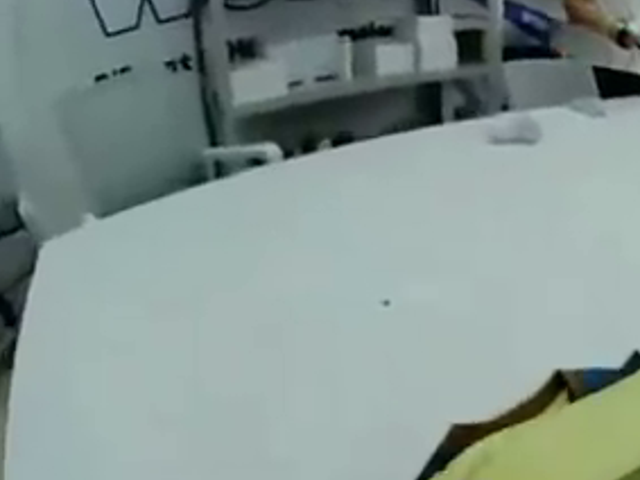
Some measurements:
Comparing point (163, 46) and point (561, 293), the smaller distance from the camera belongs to point (561, 293).
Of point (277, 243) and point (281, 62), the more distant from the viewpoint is point (281, 62).
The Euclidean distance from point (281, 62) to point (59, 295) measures 1832 mm.
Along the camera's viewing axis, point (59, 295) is 691 mm out.
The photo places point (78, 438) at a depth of 422 mm.
